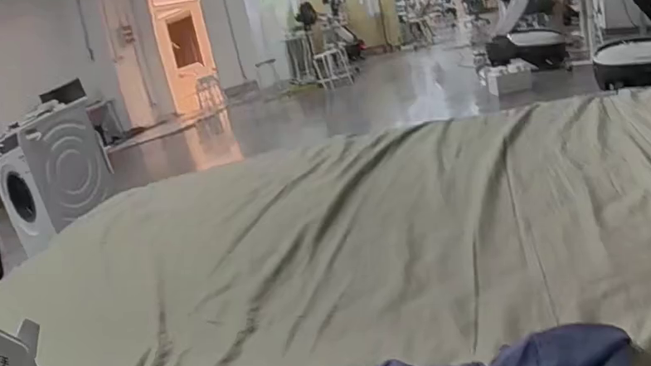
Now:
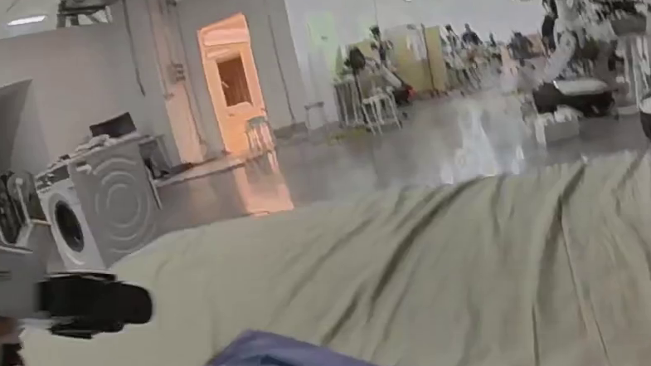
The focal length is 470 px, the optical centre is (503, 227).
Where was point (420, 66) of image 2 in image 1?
[373, 21]
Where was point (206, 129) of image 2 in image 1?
[156, 92]
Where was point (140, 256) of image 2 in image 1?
[90, 217]
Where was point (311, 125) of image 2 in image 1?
[262, 83]
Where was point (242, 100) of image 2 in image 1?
[193, 60]
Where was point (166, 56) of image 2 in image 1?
[115, 18]
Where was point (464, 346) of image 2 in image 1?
[404, 280]
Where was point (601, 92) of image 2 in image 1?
[555, 44]
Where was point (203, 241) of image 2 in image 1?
[151, 197]
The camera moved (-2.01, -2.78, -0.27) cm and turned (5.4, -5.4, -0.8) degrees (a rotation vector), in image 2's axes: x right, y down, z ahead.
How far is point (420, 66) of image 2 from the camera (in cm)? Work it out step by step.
Same point in image 1: (373, 21)
Lens distortion: too large to triangulate
Depth by eye: about 712.1 cm
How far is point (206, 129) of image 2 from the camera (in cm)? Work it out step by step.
Same point in image 1: (156, 92)
Lens distortion: too large to triangulate
Depth by eye: about 679.6 cm
